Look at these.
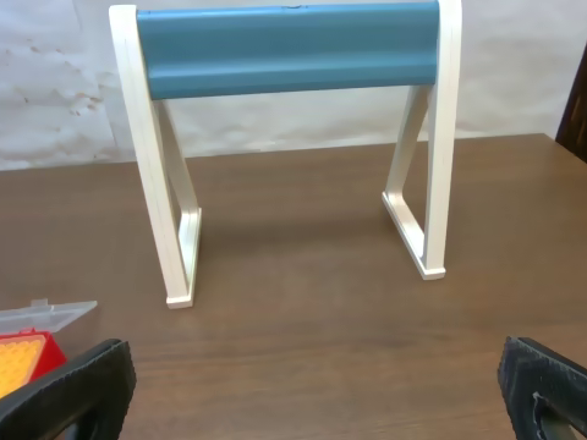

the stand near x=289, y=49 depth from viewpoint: 0.352 m
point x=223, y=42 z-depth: 0.345 m
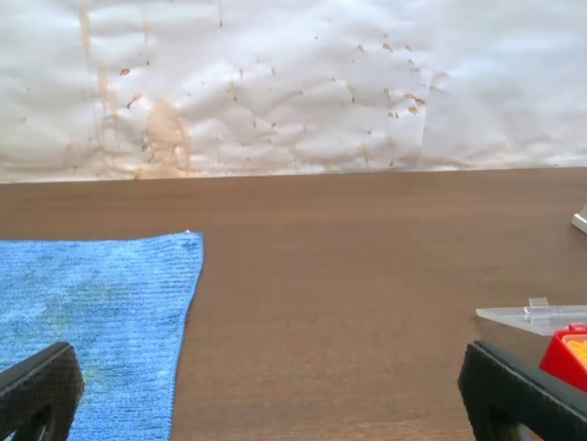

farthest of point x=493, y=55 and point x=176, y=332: point x=493, y=55
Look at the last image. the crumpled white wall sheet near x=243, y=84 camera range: 0.560 m
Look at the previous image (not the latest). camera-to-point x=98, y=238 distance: 0.539 m
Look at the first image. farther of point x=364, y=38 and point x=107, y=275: point x=107, y=275
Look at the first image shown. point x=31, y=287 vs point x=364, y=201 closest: point x=31, y=287
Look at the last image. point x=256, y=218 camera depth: 0.504 m
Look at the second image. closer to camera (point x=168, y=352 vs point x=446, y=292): point x=168, y=352
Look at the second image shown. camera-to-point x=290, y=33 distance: 0.538 m
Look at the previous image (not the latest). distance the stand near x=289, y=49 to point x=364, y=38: 0.067 m
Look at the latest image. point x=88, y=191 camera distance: 0.558 m
